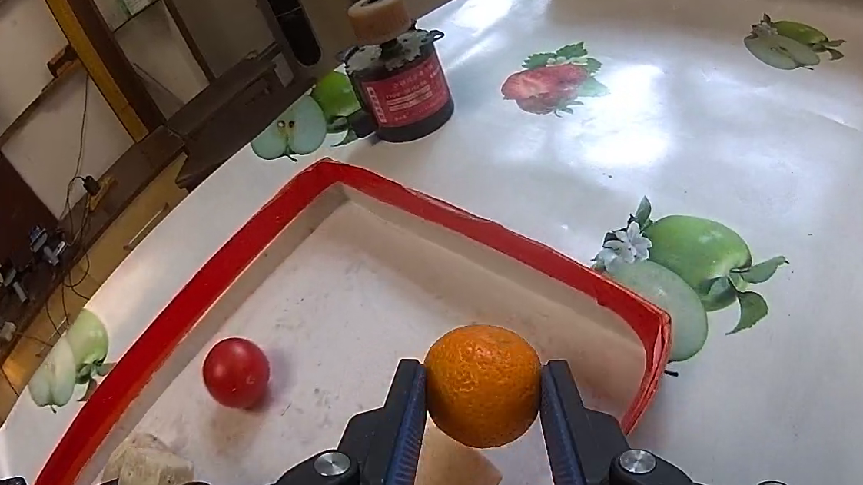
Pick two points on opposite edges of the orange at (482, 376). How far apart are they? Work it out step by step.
Physical span ≈ 3.3 cm
Endpoints: (482, 325), (482, 447)
Span in the image = 447 − 325 = 122 px
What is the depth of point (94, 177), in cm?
149.2
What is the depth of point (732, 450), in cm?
13.7
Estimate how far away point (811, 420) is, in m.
0.132
